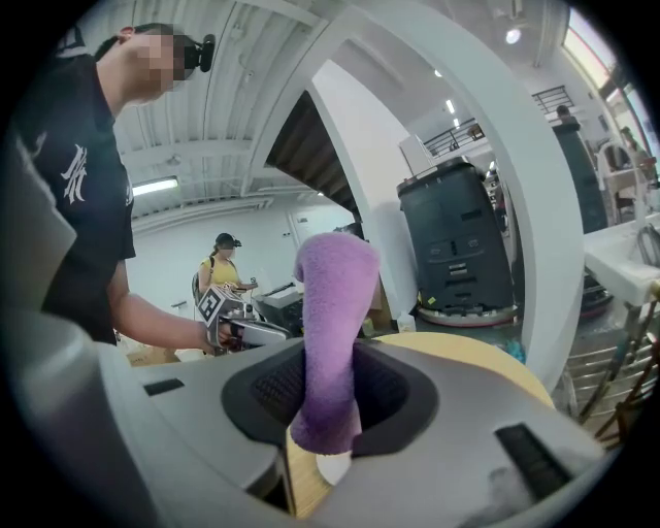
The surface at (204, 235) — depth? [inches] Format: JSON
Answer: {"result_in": 99.8}
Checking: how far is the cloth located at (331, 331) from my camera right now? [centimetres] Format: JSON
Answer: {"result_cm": 8.2}
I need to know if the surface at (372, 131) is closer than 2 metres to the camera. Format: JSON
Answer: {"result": true}
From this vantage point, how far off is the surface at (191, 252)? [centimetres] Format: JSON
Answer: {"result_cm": 235.2}
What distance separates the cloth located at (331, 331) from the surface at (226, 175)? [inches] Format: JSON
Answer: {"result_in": 117.9}
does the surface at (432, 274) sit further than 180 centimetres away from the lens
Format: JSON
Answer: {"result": false}
